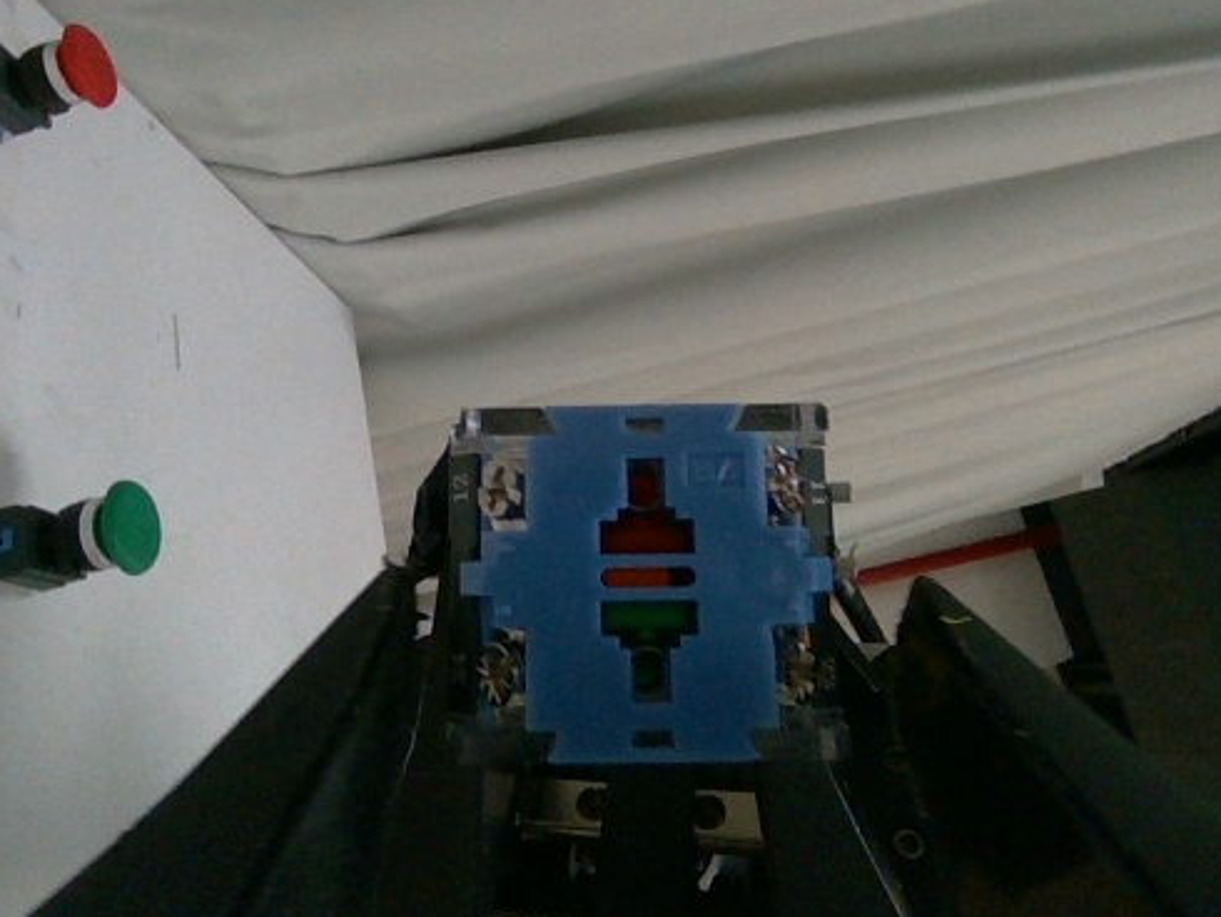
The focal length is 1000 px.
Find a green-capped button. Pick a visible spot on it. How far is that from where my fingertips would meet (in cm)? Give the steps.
Where the fingertips would meet: pixel (644, 569), depth: about 10.2 cm
Green-capped button: pixel (125, 519), depth: about 39.0 cm
Forward = object depth - fingertip depth = 39.0 - 10.2 = 28.8 cm
Right of the fingertips: about -17.9 cm
Down from the fingertips: about 4.1 cm
Distance = sqrt(forward^2 + right^2 + down^2) = sqrt(28.8^2 + (-17.9)^2 + 4.1^2) = 34.2 cm
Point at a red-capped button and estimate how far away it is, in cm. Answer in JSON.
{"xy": [88, 71], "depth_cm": 44.4}
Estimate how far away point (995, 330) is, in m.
1.142
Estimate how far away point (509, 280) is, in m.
0.882
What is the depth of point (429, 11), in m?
0.574
